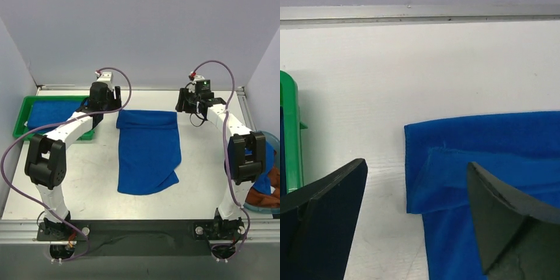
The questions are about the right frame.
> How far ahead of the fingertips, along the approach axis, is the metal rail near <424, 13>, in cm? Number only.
30.7
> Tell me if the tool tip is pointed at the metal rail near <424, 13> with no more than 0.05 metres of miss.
Yes.
